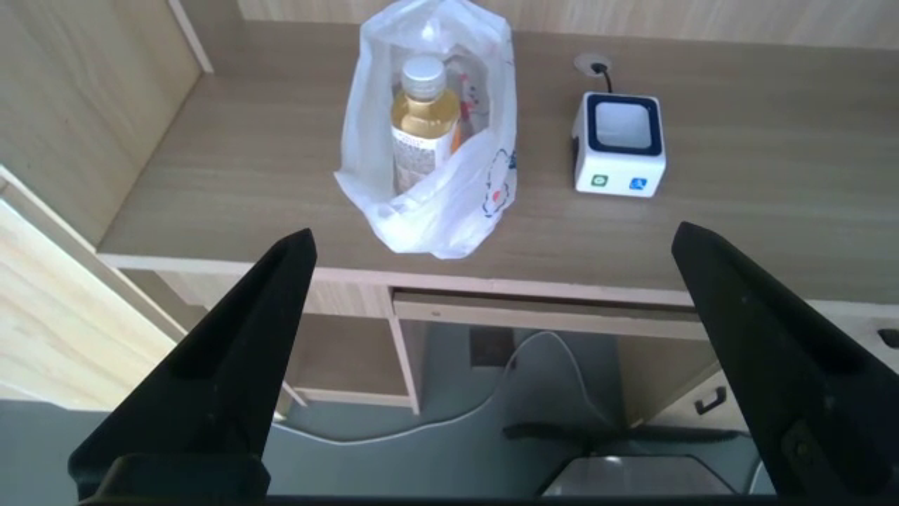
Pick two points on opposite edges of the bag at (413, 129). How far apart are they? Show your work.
Actual size ≈ 17.7 cm
Opposite edges: (343, 129), (514, 129)
Size in pixels = 514 − 343 = 171 px
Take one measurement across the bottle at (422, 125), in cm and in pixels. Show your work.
Actual size ≈ 6.2 cm
Opposite edges: (392, 125), (458, 125)
Size in pixels = 458 − 392 = 66 px
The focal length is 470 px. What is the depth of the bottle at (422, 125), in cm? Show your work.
Depth = focal length × actual size / size in pixels = 470 × 6.2 / 66 = 44.2 cm
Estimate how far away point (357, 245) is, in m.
0.522
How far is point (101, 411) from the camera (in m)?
1.180
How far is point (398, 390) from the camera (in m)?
1.046
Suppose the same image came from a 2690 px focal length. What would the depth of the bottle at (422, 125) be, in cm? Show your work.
Depth = focal length × actual size / size in pixels = 2690 × 6.2 / 66 = 252.7 cm
